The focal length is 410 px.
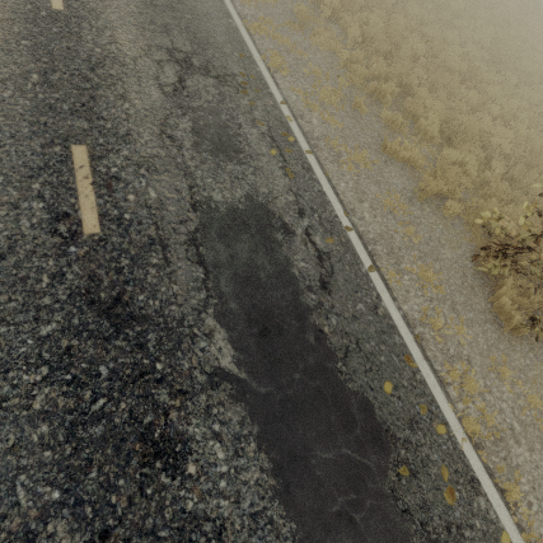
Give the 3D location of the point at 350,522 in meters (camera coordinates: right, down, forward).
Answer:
(0.79, 2.41, 4.19)

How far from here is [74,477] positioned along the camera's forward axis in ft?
12.5

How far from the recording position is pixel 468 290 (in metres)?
6.65

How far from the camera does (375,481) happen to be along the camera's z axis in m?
4.46

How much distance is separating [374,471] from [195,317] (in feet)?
8.42

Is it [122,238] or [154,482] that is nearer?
[154,482]

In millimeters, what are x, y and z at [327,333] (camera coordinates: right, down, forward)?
(734, 767, 5240)

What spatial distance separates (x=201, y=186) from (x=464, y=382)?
183 inches

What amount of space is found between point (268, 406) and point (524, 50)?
58.0ft

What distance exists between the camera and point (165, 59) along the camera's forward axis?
730 centimetres

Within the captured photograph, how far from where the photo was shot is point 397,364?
533cm

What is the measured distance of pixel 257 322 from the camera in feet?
16.5

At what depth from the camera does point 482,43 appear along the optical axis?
1294cm

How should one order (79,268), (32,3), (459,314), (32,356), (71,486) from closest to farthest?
(71,486)
(32,356)
(79,268)
(459,314)
(32,3)

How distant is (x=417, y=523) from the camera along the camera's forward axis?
4.36m

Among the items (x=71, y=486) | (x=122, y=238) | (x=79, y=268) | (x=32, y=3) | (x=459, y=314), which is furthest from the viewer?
(x=32, y=3)

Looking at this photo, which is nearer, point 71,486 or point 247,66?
point 71,486

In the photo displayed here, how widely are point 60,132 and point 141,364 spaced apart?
138 inches

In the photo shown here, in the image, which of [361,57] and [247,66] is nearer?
[247,66]

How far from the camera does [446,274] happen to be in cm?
672

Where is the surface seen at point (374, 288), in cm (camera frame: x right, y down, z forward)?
(153, 22, 592)

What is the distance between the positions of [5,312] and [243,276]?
2.48 metres

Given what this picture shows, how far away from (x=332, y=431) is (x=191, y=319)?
6.53 ft
